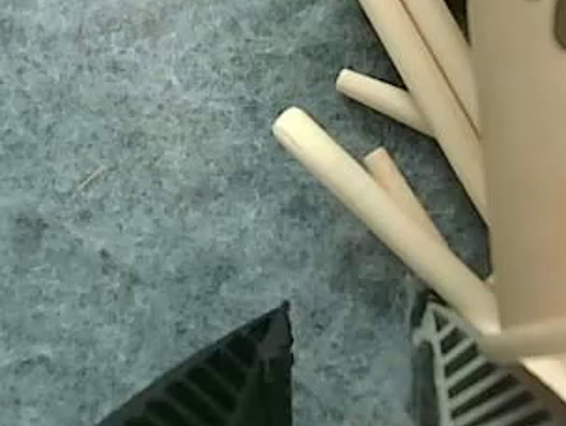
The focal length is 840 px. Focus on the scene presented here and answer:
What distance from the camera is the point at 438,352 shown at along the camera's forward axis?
107mm

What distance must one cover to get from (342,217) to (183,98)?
33 mm

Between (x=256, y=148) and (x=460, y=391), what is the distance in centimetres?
5.7

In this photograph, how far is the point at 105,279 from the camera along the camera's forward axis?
0.466ft

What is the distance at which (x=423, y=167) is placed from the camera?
0.437 ft

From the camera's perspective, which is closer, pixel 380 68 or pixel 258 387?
pixel 258 387

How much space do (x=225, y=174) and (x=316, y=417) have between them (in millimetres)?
42

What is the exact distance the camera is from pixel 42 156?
145 millimetres

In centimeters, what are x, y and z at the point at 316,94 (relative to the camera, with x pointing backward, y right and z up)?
(-13.7, 0.5, 1.9)

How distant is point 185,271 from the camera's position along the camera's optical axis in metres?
0.139

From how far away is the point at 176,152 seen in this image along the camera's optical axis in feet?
0.462

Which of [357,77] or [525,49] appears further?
[357,77]

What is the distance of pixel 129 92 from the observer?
0.469 ft

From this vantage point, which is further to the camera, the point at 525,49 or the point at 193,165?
the point at 193,165

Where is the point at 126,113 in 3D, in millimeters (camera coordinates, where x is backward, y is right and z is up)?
(-143, -26, 17)

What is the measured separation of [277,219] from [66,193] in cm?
3.7

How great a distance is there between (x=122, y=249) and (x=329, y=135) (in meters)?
0.039

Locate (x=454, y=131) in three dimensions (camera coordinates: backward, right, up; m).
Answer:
(-0.127, 0.026, 0.012)

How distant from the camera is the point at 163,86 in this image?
14.2 cm

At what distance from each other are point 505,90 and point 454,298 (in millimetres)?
52

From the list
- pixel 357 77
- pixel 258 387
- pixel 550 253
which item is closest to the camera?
pixel 550 253

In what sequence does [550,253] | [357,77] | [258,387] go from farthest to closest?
[357,77], [258,387], [550,253]

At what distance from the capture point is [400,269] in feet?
0.435
